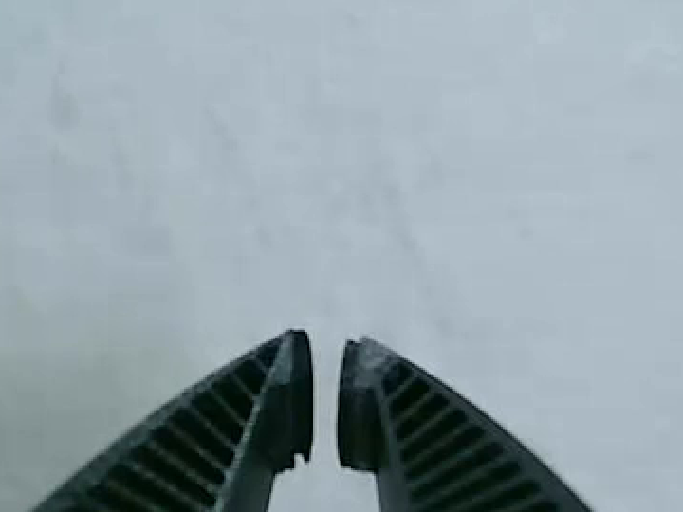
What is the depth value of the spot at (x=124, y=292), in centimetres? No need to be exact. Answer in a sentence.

The camera is separated from the spot at (x=124, y=292) by 20 cm.

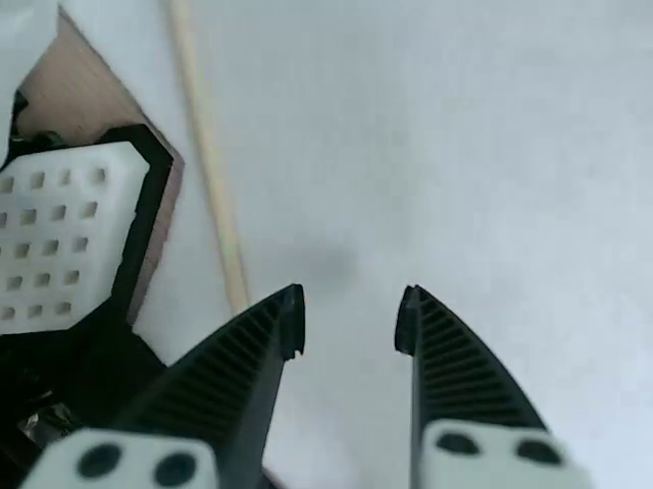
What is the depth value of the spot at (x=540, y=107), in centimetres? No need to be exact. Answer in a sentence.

The camera is separated from the spot at (x=540, y=107) by 13 cm.

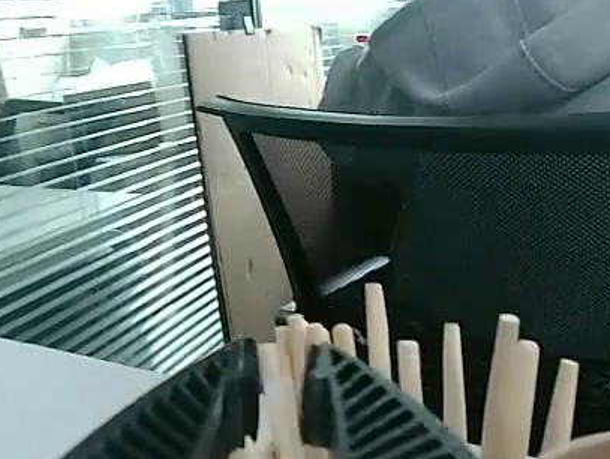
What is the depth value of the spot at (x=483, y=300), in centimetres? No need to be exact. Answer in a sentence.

The camera is separated from the spot at (x=483, y=300) by 63 cm.

